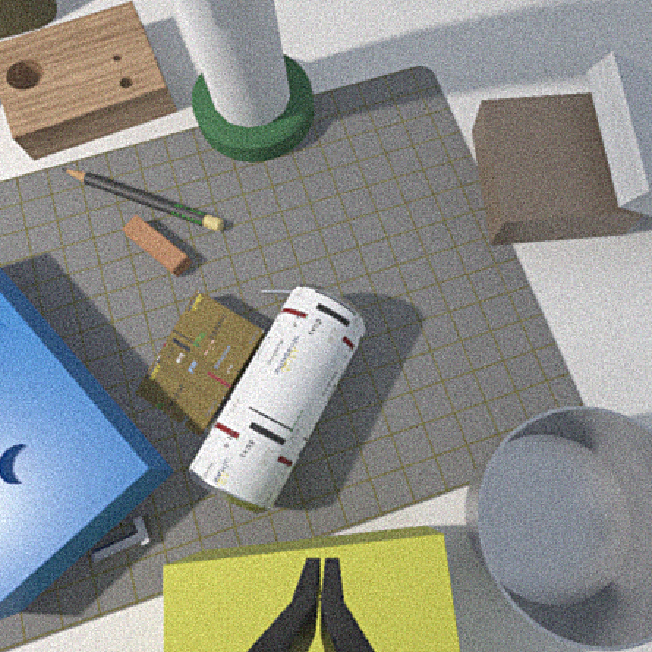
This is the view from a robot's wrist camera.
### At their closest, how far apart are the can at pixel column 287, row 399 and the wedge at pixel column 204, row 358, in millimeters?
roughly 7 mm

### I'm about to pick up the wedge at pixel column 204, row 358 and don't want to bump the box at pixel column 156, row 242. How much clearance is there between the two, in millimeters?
roughly 26 mm

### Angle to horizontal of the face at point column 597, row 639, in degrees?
roughly 84 deg

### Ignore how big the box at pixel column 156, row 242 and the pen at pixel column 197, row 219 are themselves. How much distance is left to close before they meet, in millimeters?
roughly 11 mm

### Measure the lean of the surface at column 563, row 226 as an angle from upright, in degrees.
roughly 0 deg

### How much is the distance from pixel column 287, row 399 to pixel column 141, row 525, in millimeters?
roughly 123 mm

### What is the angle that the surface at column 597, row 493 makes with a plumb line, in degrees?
roughly 90 deg

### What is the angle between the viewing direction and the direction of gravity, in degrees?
roughly 17 deg

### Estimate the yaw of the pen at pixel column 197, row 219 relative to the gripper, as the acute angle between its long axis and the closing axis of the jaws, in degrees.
roughly 21 deg

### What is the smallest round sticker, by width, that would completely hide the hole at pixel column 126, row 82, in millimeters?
roughly 10 mm

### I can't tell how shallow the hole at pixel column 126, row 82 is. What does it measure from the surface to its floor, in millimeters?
roughly 7 mm

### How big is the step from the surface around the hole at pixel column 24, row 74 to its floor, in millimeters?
roughly 17 mm

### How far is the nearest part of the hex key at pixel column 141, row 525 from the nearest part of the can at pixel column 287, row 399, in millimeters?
roughly 42 mm

